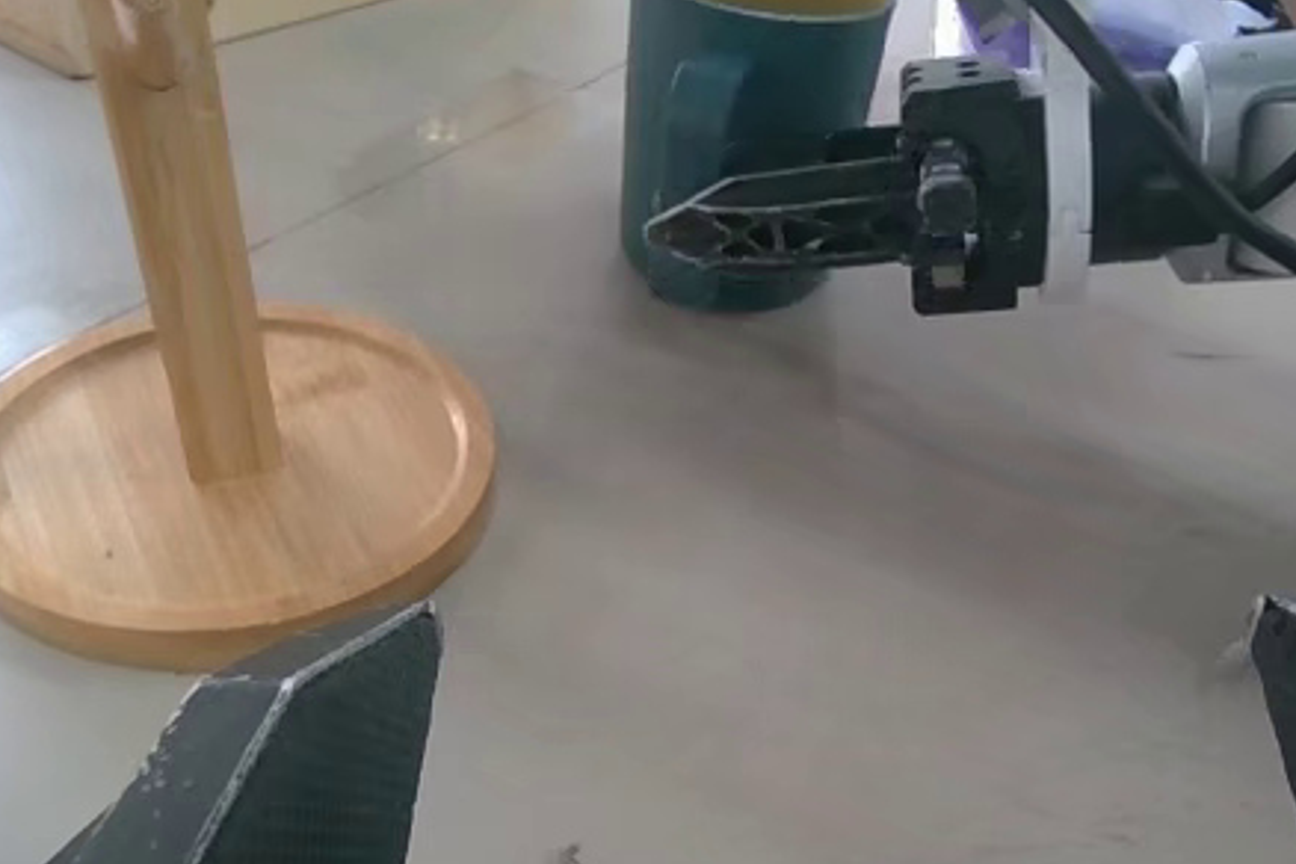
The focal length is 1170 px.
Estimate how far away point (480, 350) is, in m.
0.324
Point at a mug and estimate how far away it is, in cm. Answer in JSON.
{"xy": [758, 31], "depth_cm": 29.4}
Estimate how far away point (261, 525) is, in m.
0.250
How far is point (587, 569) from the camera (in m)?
0.265
